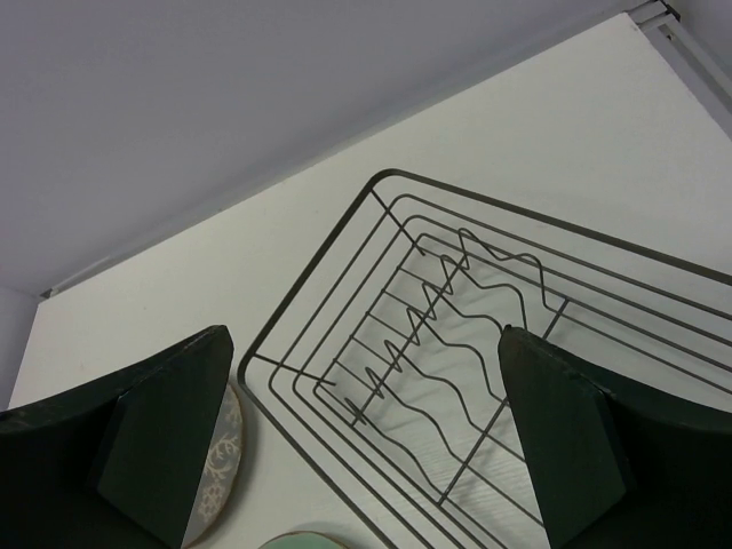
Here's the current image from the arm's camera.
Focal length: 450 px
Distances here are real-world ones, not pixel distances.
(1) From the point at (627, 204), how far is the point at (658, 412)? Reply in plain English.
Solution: 41.1 cm or so.
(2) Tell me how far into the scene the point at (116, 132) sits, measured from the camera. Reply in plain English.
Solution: About 63.4 cm.
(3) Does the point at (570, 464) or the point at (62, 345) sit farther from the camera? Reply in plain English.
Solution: The point at (62, 345) sits farther back.
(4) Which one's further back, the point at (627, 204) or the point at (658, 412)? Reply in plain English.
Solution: The point at (627, 204) is further away.
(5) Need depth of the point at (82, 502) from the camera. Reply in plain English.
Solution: I'd estimate 7.3 cm.
